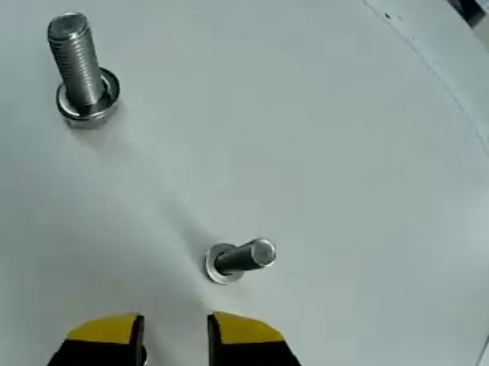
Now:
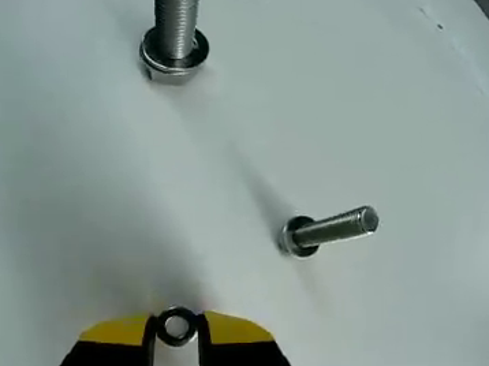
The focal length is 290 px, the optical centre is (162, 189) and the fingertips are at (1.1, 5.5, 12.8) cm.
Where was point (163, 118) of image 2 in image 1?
[87, 162]
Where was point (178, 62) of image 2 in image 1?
[93, 107]
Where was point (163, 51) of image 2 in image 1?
[76, 100]
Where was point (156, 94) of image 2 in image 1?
[78, 140]
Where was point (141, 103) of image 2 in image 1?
[65, 149]
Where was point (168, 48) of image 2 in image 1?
[81, 96]
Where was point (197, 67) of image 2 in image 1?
[112, 108]
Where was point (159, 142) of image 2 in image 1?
[81, 187]
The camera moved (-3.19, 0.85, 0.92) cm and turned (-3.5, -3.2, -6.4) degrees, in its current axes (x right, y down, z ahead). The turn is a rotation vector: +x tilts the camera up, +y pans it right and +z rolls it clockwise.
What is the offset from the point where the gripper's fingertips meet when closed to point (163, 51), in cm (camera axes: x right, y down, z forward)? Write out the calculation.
In image 1: (76, 100)
Lens distortion: too large to triangulate
Estimated depth ≈ 13.5 cm
Right of the camera ≈ 0.0 cm
Down from the camera ≈ -7.0 cm
From the fingertips = (right, down, depth) − fingertips = (0.0, -7.0, 13.5) − (1.1, 5.5, 12.8) = (-1.1, -12.5, 0.7) cm
Is that point where the fingertips would close? no
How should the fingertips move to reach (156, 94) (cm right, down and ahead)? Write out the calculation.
In image 1: (78, 140)
Lens distortion: small
Without the rotation = (78, 140) rotated by (3.5, 3.2, 6.4) degrees = (101, 114)
Parallax in x = 101 − 156 = -55 px
Pixels from centre = 101 − 162 = -61 px
Depth = (focal length × move right − pixels from centre × move ahead) / parallax = (290 × (-3.19) − (-61) × 0.92) / (-55) = (-925.1 − (-56.12)) / (-55) = -868.98 / (-55) = 15.8 cm
Right of the camera ≈ -0.4 cm
Down from the camera ≈ -5.4 cm
From the fingertips = (right, down, depth) − fingertips = (-0.4, -5.4, 15.8) − (1.1, 5.5, 12.8) = (-1.5, -10.9, 3.0) cm
Is that point where the fingertips would close? no
